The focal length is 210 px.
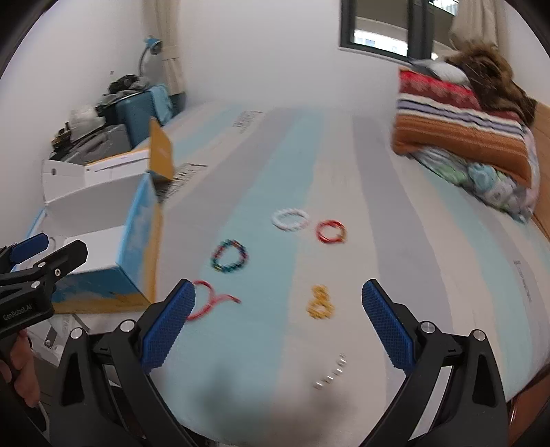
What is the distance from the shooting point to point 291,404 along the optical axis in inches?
7.45

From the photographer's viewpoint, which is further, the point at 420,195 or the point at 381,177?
the point at 381,177

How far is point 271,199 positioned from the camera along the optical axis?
49.6 centimetres

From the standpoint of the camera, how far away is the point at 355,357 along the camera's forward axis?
0.235 meters

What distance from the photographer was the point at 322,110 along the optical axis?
105.9 cm

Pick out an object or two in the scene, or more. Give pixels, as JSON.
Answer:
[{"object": "yellow chain", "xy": [320, 303]}, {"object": "red ring bracelet", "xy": [331, 231]}, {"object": "red cord bracelet", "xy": [210, 299]}, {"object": "white bracelet", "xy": [290, 219]}, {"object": "multicolour bead bracelet", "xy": [229, 256]}]

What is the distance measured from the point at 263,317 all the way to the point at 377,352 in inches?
6.84

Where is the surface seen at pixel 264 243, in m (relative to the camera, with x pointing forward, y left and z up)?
(0.388, 0.029, -0.034)

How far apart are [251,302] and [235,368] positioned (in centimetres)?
10.4

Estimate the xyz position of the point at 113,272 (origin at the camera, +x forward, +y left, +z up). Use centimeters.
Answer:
(19.8, 20.6, -5.9)

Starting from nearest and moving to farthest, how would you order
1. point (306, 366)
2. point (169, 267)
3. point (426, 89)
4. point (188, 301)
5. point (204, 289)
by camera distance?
point (188, 301) → point (306, 366) → point (204, 289) → point (169, 267) → point (426, 89)

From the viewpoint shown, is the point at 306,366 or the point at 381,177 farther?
the point at 381,177

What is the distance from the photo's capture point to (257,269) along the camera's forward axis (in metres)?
0.343

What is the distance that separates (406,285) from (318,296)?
166mm

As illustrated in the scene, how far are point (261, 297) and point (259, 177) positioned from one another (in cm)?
36.5

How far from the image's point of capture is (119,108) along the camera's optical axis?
29.04 inches

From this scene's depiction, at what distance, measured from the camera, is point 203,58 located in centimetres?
94.8

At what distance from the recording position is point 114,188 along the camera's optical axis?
0.342m
